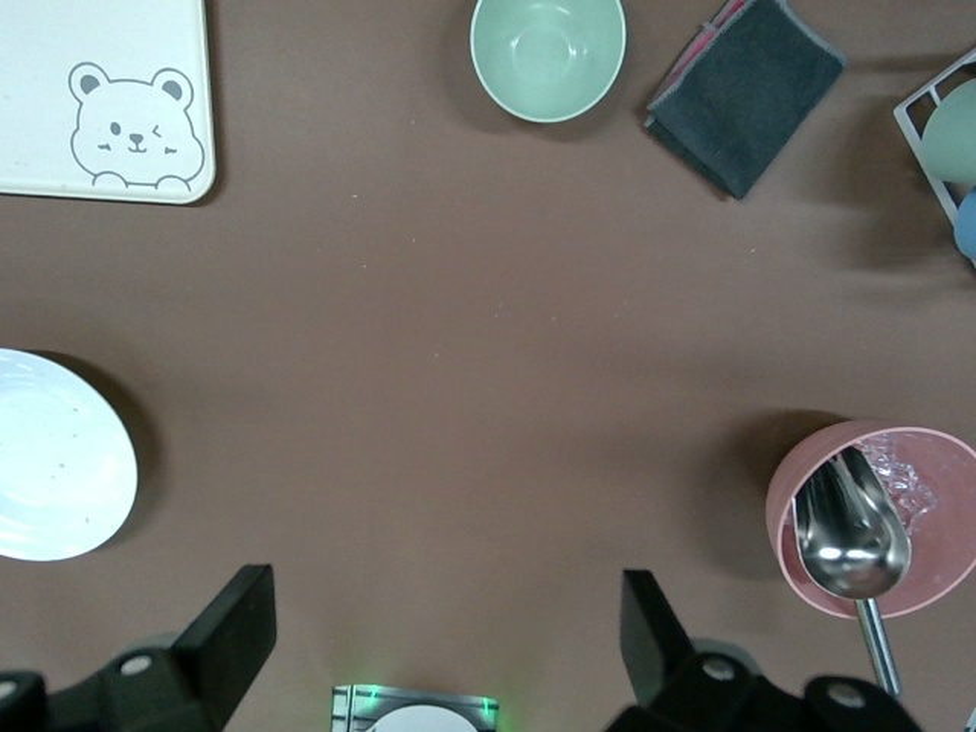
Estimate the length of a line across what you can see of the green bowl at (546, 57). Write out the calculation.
True span ≈ 11.8 cm
Edges: (473, 61), (621, 61)
Span in pixels = 621 − 473 = 148 px
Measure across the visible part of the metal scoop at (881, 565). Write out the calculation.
True span ≈ 7.9 cm
Edges: (836, 594), (910, 548)
Span in pixels = √((910 − 836)² + (594 − 548)²) = 87 px
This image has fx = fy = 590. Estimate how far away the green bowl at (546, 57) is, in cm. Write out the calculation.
Depth = focal length × true span ÷ span in pixels = 590 × 11.8 ÷ 148 = 47.0 cm
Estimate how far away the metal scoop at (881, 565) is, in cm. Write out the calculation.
Depth = focal length × true span ÷ span in pixels = 590 × 7.9 ÷ 87 = 53.6 cm
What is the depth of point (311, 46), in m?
0.500
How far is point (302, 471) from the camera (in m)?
0.611
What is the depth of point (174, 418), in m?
0.594
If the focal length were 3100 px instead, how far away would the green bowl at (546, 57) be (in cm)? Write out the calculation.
Depth = focal length × true span ÷ span in pixels = 3100 × 11.8 ÷ 148 = 247.2 cm
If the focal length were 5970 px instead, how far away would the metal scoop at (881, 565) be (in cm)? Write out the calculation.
Depth = focal length × true span ÷ span in pixels = 5970 × 7.9 ÷ 87 = 542.1 cm
